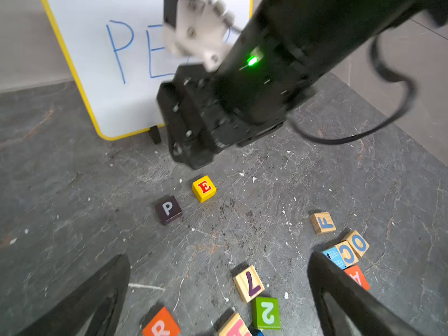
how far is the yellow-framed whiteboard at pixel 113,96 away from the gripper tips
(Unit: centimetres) About 28.3 cm.
